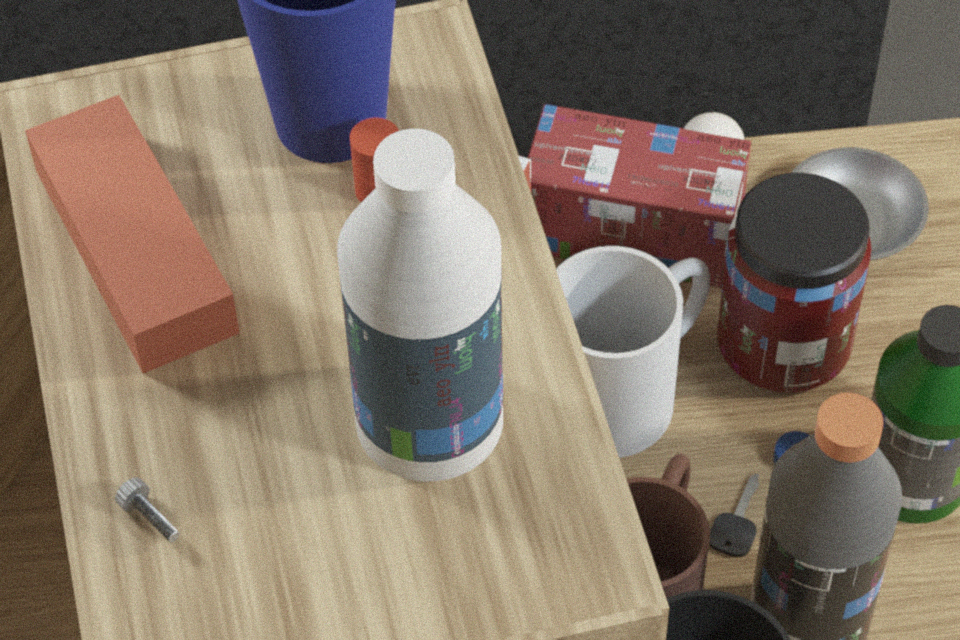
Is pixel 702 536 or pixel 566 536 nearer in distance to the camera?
pixel 566 536

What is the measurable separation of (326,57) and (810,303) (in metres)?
0.353

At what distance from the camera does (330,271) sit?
1041 mm

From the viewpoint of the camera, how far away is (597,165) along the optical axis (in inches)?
52.24

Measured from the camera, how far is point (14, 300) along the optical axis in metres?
1.209

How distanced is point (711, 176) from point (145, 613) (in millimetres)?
511

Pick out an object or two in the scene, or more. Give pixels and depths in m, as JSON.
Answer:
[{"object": "box", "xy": [636, 187], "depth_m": 1.317}]

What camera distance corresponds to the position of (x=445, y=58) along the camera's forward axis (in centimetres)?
111.6

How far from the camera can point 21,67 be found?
176.9 centimetres

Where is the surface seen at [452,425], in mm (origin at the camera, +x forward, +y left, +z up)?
(943, 11, -43)

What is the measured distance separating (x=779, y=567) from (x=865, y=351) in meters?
0.239

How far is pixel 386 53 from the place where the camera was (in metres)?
1.037

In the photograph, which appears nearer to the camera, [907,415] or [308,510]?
[308,510]

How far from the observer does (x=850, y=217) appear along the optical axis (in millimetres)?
1243

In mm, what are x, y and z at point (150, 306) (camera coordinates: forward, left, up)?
(994, 143, 6)

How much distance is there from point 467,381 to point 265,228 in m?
0.176

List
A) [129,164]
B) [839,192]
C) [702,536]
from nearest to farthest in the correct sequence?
1. [129,164]
2. [702,536]
3. [839,192]

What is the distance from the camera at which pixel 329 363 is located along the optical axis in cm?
101.1
